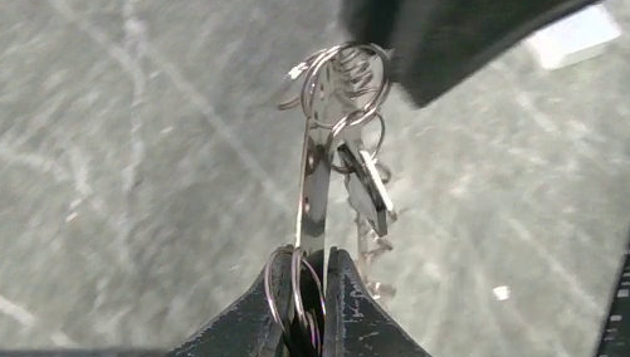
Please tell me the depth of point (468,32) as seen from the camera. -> Close to 0.095 m.
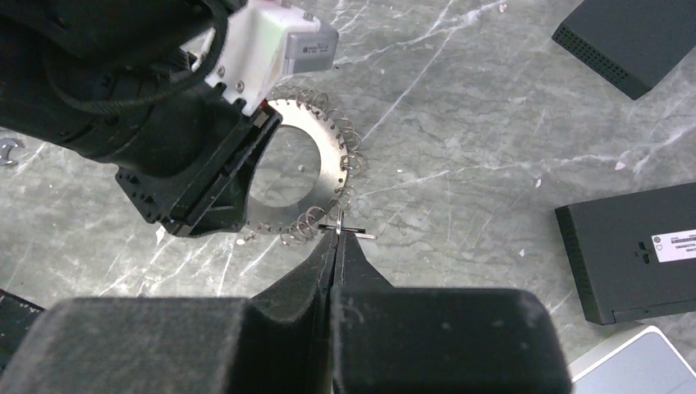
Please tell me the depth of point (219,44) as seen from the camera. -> Close to 0.136 m.
